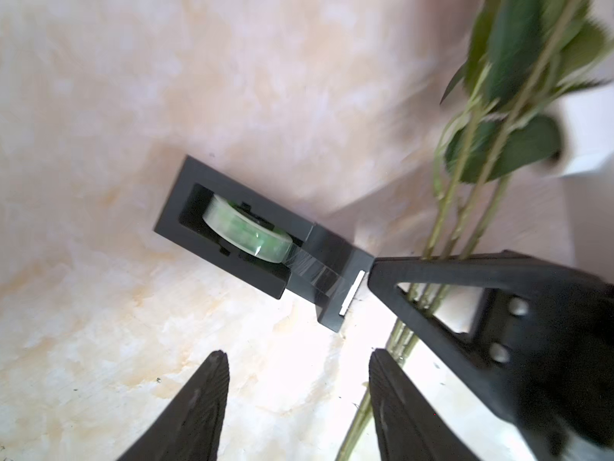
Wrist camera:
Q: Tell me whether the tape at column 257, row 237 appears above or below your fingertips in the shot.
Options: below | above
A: above
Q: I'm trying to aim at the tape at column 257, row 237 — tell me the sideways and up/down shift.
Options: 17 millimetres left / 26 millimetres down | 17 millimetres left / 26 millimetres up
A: 17 millimetres left / 26 millimetres up
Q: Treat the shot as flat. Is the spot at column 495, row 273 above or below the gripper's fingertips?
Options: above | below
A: above
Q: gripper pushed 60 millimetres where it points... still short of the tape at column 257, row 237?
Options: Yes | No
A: No
